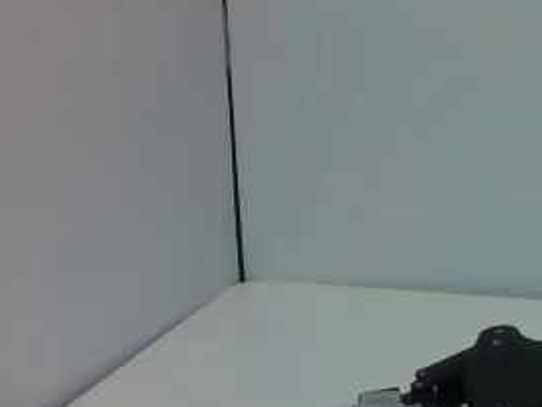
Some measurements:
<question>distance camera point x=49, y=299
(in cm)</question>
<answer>70.3 centimetres</answer>
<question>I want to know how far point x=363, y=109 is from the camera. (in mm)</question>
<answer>870 millimetres</answer>
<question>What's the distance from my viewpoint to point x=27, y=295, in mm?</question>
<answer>685 millimetres</answer>
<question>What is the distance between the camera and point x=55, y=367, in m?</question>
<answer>0.713 metres</answer>
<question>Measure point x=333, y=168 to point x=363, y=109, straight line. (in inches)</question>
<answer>1.9 inches</answer>
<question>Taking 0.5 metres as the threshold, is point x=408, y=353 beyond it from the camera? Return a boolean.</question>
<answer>true</answer>
